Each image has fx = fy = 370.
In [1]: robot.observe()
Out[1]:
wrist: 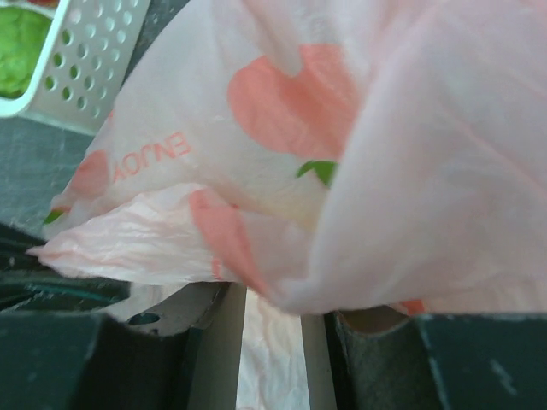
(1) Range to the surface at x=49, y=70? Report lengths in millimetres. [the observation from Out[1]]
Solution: About 215 mm from the camera.
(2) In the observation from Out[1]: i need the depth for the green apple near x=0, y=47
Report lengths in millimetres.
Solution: Around 228 mm.
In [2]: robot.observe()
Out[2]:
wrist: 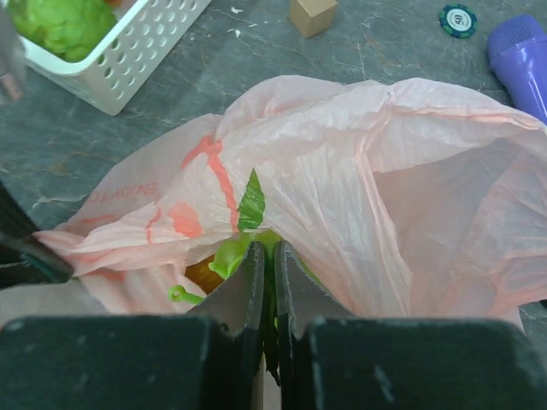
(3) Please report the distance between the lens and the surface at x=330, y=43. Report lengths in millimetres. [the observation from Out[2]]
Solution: Roughly 353 mm from the viewpoint.
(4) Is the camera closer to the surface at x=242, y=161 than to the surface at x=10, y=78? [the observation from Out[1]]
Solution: yes
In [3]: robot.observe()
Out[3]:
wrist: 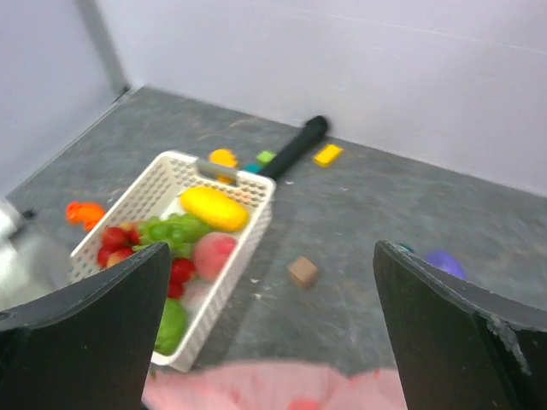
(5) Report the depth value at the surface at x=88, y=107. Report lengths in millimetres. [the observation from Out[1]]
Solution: Looks like 258 mm.
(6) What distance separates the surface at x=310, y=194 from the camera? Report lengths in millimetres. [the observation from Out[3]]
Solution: Around 650 mm.
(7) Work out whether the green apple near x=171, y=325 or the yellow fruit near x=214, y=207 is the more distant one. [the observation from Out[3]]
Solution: The yellow fruit is further away.
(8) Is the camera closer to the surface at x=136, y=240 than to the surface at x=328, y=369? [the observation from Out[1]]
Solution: no
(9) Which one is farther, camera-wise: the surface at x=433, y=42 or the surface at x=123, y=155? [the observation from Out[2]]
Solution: The more distant is the surface at x=433, y=42.
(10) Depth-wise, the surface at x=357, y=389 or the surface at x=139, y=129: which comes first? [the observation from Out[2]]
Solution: The surface at x=357, y=389 is nearer the lens.
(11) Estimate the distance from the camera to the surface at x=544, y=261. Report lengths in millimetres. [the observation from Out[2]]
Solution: Approximately 166 mm.
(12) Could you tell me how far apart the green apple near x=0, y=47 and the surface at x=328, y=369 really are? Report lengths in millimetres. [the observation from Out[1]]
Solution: Around 272 mm.
